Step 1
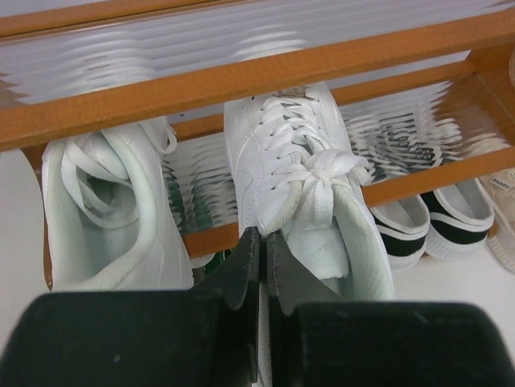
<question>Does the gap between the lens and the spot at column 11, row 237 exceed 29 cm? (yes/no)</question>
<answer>Yes</answer>
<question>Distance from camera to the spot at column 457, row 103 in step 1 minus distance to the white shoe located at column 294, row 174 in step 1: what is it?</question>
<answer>About 25.5 cm further away.</answer>
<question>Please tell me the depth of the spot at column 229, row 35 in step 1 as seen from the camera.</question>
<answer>I'd say 21.3 cm.</answer>
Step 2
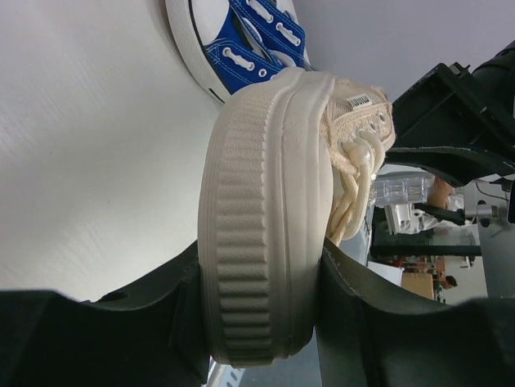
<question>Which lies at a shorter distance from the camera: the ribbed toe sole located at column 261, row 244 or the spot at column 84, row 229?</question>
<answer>The ribbed toe sole located at column 261, row 244 is nearer the lens.</answer>
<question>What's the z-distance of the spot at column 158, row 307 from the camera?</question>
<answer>Looks like 6.4 cm.</answer>
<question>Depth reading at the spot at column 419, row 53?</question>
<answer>About 65.4 cm from the camera.</answer>
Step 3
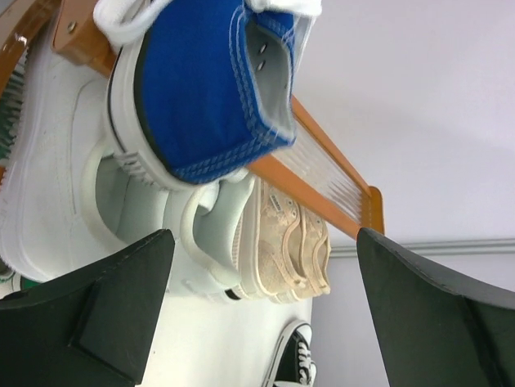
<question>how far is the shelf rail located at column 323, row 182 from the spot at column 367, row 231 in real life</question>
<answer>24.0 cm or so.</answer>
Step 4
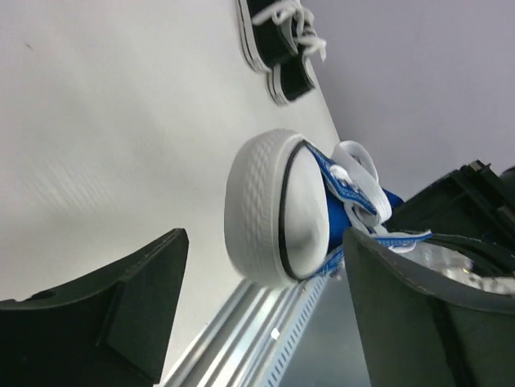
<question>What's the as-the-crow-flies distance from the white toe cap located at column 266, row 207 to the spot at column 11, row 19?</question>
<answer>About 29.0 cm.</answer>
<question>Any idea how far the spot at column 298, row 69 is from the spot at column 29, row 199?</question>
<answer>Roughly 43.2 cm.</answer>
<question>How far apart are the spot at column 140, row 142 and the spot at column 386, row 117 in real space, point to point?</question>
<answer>The distance is about 60.7 cm.</answer>
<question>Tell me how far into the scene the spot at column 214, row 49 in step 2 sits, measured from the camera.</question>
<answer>The depth is 32.1 cm.</answer>
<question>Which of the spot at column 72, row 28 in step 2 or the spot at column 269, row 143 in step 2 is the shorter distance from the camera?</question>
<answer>Looks like the spot at column 269, row 143 in step 2.</answer>
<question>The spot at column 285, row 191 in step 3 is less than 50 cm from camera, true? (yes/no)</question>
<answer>Yes</answer>
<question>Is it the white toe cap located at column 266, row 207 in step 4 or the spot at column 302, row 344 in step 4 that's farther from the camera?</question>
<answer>I'd go with the spot at column 302, row 344 in step 4.</answer>
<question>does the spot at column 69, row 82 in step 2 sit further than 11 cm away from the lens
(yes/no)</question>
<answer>Yes</answer>
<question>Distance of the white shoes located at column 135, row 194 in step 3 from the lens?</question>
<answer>It's roughly 23.6 cm from the lens.</answer>
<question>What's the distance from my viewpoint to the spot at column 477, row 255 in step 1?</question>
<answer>I'd estimate 43.0 cm.</answer>
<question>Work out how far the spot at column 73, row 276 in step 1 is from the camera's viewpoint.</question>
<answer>About 16.8 cm from the camera.</answer>
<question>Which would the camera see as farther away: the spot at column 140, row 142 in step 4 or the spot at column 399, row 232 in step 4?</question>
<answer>The more distant is the spot at column 140, row 142 in step 4.</answer>
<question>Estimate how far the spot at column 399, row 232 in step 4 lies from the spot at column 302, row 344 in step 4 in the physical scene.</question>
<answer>31.4 cm or so.</answer>
